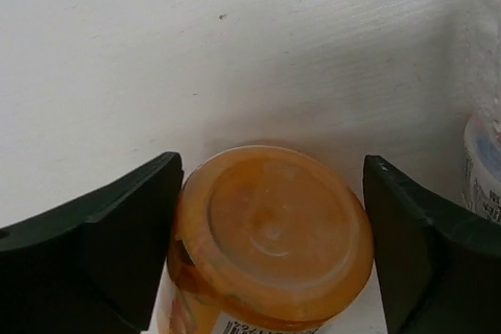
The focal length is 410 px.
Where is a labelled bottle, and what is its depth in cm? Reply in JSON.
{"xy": [270, 249], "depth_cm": 11.6}
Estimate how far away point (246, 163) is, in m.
0.137
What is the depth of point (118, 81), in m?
0.175
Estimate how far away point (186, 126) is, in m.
0.175
